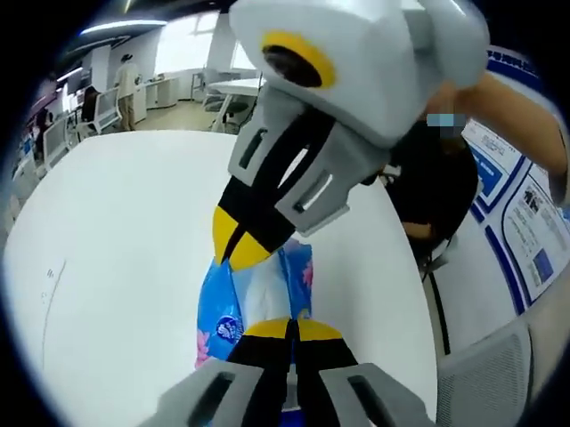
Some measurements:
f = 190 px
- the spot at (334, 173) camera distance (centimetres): 8.7
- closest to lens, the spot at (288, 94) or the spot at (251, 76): spot at (288, 94)
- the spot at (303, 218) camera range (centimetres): 9.8
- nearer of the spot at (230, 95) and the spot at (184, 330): spot at (184, 330)
